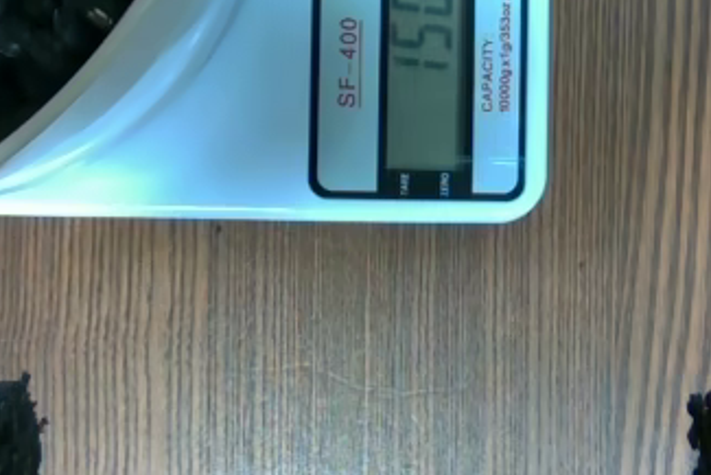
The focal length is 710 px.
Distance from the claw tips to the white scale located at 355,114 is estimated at 9.6 centimetres.
